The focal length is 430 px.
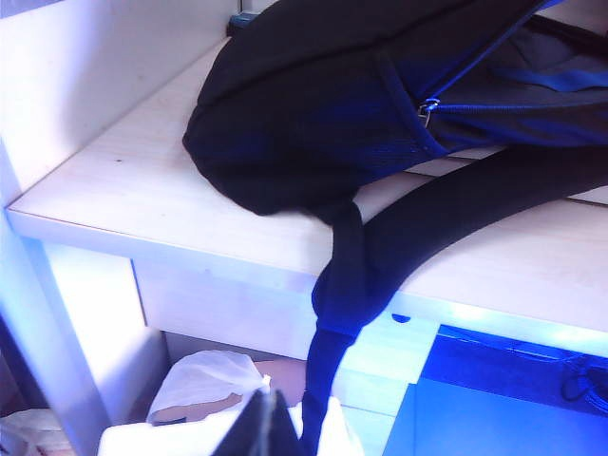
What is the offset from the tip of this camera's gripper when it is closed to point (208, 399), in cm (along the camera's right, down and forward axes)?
(-12.6, 18.5, 47.1)

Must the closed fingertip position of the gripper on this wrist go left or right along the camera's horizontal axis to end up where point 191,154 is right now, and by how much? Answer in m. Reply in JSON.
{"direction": "left", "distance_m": 0.093}

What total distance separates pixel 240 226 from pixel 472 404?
0.92 m

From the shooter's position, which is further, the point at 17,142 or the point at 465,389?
the point at 465,389

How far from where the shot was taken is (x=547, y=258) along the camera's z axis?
351 mm

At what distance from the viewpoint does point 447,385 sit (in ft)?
3.53

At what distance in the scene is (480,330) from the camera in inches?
12.62

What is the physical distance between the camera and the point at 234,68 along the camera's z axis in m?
0.35

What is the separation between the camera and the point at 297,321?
0.59m

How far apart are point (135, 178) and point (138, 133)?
0.09m

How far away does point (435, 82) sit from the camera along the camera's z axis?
294mm

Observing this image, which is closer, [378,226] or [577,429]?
[378,226]

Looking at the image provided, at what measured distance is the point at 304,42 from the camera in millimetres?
340

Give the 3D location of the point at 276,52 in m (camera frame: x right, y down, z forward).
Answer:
(-0.028, -0.140, 0.344)

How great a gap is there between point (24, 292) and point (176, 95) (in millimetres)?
284

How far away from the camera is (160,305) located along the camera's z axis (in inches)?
24.65

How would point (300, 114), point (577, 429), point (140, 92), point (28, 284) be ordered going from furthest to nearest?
point (577, 429), point (140, 92), point (28, 284), point (300, 114)

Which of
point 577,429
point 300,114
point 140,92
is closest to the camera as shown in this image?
point 300,114

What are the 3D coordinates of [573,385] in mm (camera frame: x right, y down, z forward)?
(667, 399, 1105)

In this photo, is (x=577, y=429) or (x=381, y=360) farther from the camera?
(x=577, y=429)

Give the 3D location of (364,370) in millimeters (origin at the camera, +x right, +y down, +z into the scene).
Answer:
(73, 196, 601)

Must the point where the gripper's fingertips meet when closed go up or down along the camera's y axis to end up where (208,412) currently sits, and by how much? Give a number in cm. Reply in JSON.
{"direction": "down", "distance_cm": 19.5}

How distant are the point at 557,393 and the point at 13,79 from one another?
4.091ft

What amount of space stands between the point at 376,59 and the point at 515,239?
0.19 m

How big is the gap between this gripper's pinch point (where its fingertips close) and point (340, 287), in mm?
206

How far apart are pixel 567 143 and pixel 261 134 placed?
0.743 ft

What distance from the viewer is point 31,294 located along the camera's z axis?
1.295ft
